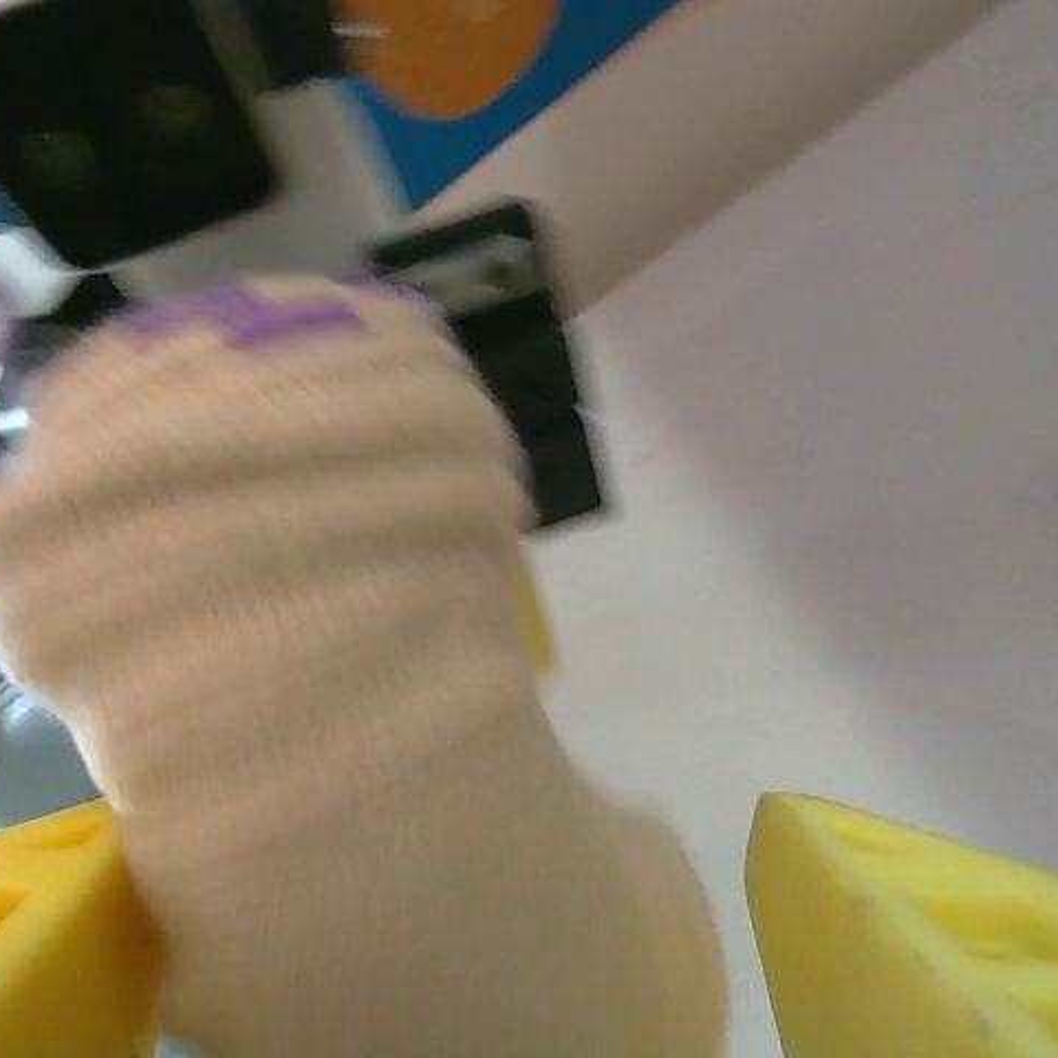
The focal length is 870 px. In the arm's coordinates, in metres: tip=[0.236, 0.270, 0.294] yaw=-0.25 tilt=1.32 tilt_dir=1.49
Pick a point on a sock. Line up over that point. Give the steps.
Sock: pixel (336, 706)
Spot straight below the gripper: (473, 838)
Error right in the picture ≈ 0.005 m (as if seen from straight overhead; perspective puts the point's pixel left of the landing spot)
Error up in the picture ≈ -0.002 m
Picture right, in the arm's axes = (cos(yaw), sin(yaw)) = (cos(-0.25), sin(-0.25)) = (0.969, -0.247)
Picture up, in the arm's axes = (-sin(yaw), cos(yaw)) = (0.247, 0.969)
Move = error right · picture right + error up · picture up = 0.005 · (0.969, -0.247) + (-0.002) · (0.247, 0.969) = (0.004, -0.003) m
Goal = tip + move = (0.236, 0.270) + (0.004, -0.003) = (0.240, 0.267) m
Distance to move = √(0.004² + (-0.003)²) = 0.005 m
Lined up to begin with (within 0.02 m)? 0.005 < 0.02, so yes
